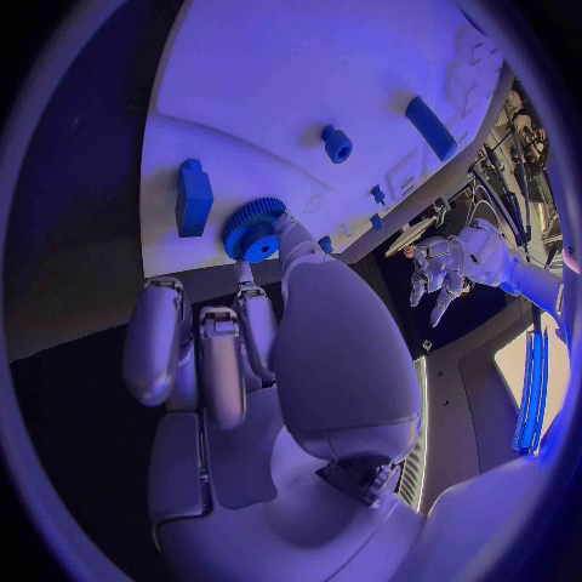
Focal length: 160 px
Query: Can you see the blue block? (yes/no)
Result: Yes
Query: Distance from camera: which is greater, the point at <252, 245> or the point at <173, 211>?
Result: The point at <252, 245>
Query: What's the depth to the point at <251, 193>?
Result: 105mm
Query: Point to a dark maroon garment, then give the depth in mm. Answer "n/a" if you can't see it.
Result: n/a
